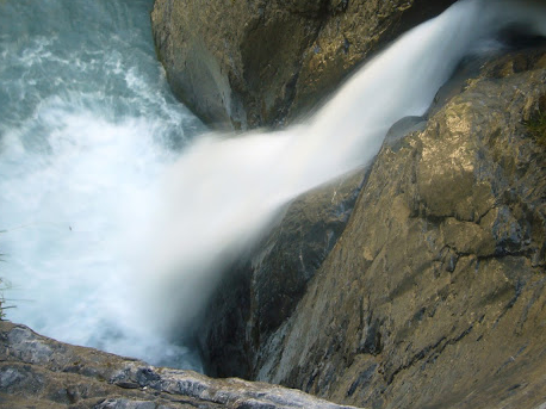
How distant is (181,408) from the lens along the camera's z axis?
11.2 ft

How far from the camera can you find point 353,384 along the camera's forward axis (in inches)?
230

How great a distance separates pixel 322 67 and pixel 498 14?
2.49m

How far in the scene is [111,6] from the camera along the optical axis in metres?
13.2

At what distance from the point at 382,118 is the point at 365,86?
62cm

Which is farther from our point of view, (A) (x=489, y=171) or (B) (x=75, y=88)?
(B) (x=75, y=88)

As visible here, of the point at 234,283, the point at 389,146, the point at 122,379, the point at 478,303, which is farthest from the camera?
the point at 234,283

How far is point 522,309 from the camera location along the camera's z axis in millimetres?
4816

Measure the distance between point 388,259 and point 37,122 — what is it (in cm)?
783

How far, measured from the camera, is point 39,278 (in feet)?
31.3

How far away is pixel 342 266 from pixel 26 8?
9376 mm

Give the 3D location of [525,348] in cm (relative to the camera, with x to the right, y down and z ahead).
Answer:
(179, 102, 456)

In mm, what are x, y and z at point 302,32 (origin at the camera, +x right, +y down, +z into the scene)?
(421, -2476, 9058)

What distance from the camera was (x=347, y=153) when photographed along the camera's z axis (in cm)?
802

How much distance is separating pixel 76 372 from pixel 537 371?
2.88 metres

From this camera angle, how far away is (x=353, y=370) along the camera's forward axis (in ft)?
19.5

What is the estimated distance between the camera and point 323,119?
876 centimetres

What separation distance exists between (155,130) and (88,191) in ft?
6.06

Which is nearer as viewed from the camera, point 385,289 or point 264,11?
point 385,289

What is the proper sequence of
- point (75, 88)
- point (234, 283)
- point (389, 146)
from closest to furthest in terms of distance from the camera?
point (389, 146), point (234, 283), point (75, 88)

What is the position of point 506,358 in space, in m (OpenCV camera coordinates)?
(1.67, 1.10, 4.63)

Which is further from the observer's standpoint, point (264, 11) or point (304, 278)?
point (264, 11)

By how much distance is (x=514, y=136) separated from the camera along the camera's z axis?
533 centimetres
